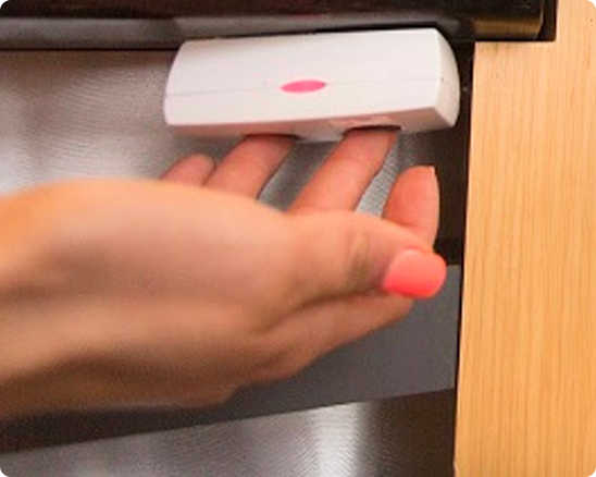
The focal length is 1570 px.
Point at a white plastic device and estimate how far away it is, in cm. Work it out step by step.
Position in the image: (314, 85)
Edge pixels: (166, 92), (458, 78)
Size in the image = sqrt((458 - 166)^2 + (92 - 78)^2) = 292 px
Actual size: about 9.1 cm
Depth = focal length * actual size / size in the image = 1570 * 9.1 / 292 = 48.9 cm
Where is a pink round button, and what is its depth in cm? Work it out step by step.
Position in the image: (303, 86)
Edge pixels: (282, 87), (326, 84)
Size in the image = sqrt((326 - 282)^2 + (87 - 84)^2) = 44 px
Actual size: about 1.4 cm
Depth = focal length * actual size / size in the image = 1570 * 1.4 / 44 = 50.0 cm
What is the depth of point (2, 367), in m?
0.366
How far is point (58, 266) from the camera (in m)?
0.355
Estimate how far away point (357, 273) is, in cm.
39.2
